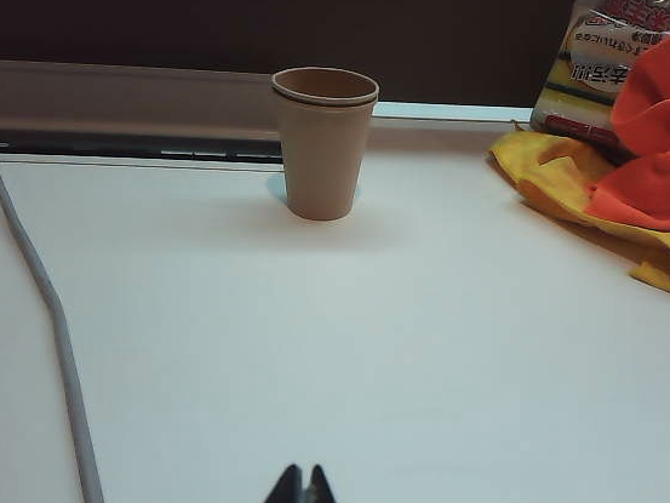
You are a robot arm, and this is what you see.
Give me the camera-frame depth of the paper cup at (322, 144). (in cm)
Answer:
roughly 39.0 centimeters
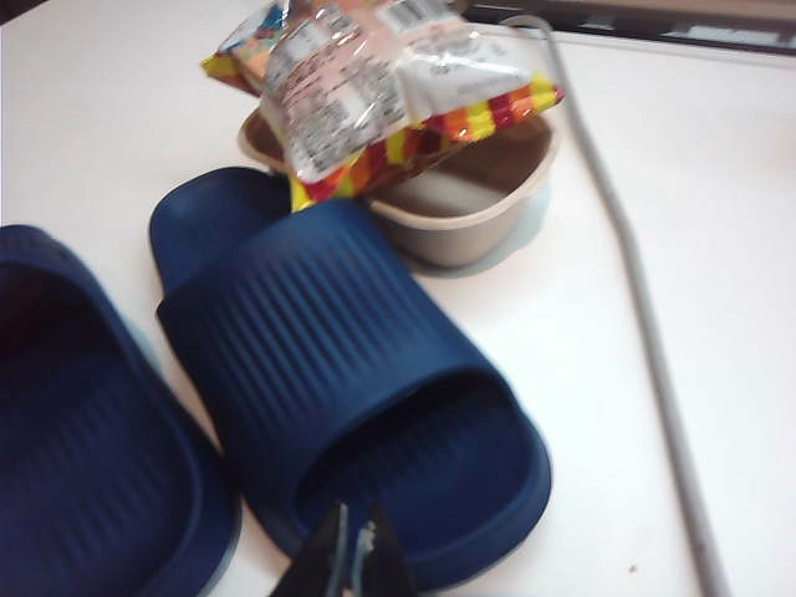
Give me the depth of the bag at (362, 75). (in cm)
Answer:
roughly 25.3 centimeters
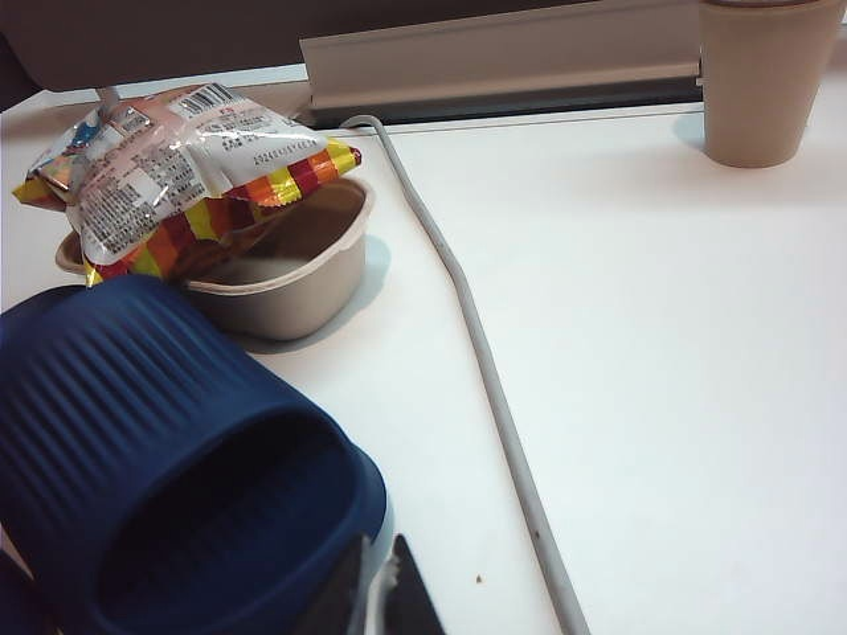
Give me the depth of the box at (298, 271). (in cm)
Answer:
roughly 28.3 centimeters
